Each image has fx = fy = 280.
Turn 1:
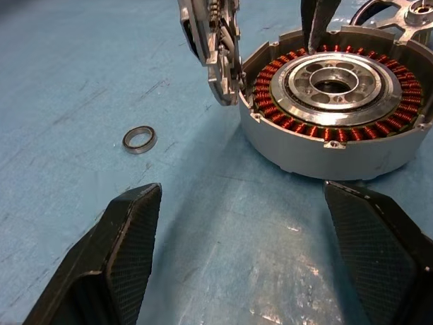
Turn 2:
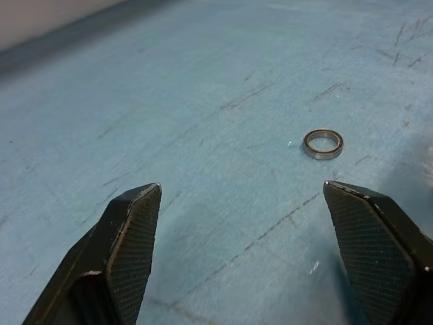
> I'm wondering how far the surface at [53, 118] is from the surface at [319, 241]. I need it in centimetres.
22.8
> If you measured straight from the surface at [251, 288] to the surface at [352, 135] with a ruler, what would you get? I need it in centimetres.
9.9
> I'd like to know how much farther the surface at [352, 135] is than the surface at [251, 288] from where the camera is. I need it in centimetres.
4.3
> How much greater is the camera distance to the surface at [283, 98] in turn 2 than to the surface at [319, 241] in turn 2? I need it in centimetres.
7.2
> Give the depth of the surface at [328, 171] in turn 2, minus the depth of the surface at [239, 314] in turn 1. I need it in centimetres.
3.6
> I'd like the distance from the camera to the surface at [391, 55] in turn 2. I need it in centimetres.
19.7
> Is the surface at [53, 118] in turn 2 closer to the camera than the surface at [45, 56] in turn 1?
Yep
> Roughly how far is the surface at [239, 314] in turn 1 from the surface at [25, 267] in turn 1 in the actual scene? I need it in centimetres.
10.2
